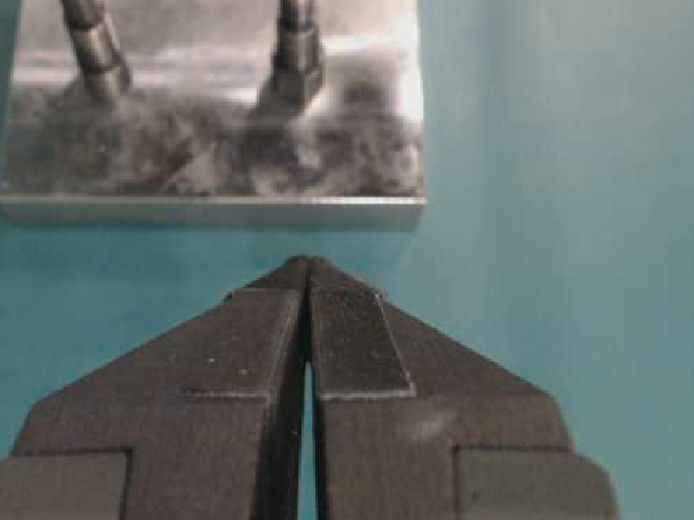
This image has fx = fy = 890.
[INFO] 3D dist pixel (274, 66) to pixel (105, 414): 9.7 inches
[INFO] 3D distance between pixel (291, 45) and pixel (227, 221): 2.7 inches
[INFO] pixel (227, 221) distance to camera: 12.7 inches
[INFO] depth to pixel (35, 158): 12.2 inches
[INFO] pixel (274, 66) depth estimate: 12.4 inches
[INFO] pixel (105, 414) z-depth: 3.2 inches
